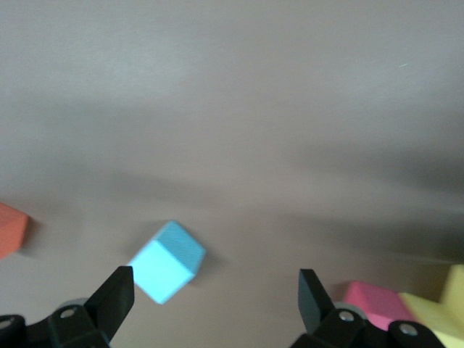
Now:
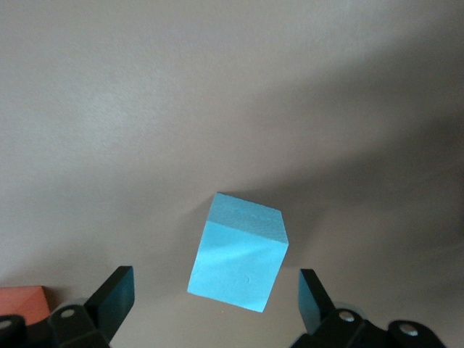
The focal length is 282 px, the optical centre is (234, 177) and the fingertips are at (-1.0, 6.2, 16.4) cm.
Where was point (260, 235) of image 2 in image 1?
[182, 262]
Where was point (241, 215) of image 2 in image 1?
[178, 244]
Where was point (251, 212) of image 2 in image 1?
[187, 243]
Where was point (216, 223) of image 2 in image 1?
[161, 244]
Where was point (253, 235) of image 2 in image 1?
[177, 260]
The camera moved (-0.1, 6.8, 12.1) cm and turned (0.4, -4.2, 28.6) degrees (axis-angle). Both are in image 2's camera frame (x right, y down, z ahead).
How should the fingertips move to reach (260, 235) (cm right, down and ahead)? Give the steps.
Same point in image 1: (182, 262)
Lens distortion: small
Without the rotation = (182, 262) rotated by (-0.4, 4.2, -28.6) degrees = (249, 273)
Shift in y = 273 - 235 = 38 px
Pixels from centre = 273 - 177 = 96 px
Depth = (focal length × move down - pixels from centre × move ahead) / shift = (282 × 6.8 - 96 × 12.1) / 38 = (1917.6 - 1161.6) / 38 = 756 / 38 = 19.9 cm
Right of the camera = (x - centre x) × depth / focal length = (260 - 234) × 19.9 / 282 = 1.8 cm
Down from the camera = (y - centre y) × depth / focal length = (235 - 177) × 19.9 / 282 = 4.1 cm
Offset = (right, down, depth) - fingertips = (1.8, 4.1, 19.9) - (-1.0, 6.2, 16.4) = (2.8, -2.1, 3.5) cm
If I closed now, would that point be between the fingertips? no
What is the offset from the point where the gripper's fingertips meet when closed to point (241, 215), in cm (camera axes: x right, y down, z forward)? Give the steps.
Same point in image 1: (178, 244)
Lens distortion: small
Without the rotation = (178, 244) rotated by (-0.4, 4.2, -28.6) degrees = (237, 259)
Shift in y = 259 - 215 = 44 px
Pixels from centre = 259 - 177 = 82 px
Depth = (focal length × move down - pixels from centre × move ahead) / shift = (282 × 6.8 - 82 × 12.1) / 44 = (1917.6 - 992.2) / 44 = 925.4 / 44 = 21.0 cm
Right of the camera = (x - centre x) × depth / focal length = (241 - 234) × 21.0 / 282 = 0.5 cm
Down from the camera = (y - centre y) × depth / focal length = (215 - 177) × 21.0 / 282 = 2.8 cm
Offset = (right, down, depth) - fingertips = (0.5, 2.8, 21.0) - (-1.0, 6.2, 16.4) = (1.5, -3.4, 4.6) cm
If I closed now, would that point be between the fingertips? no
